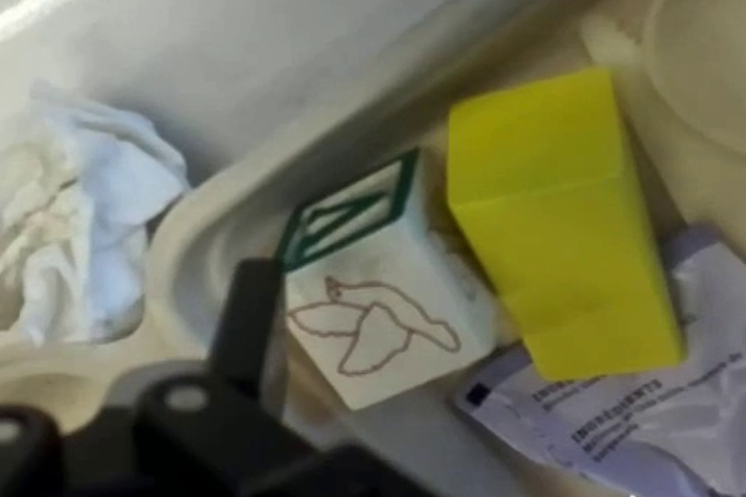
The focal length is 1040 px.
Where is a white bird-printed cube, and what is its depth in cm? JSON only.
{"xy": [380, 324], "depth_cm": 17.5}
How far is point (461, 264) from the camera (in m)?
0.17
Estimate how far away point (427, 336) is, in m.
0.17
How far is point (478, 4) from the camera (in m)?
0.18
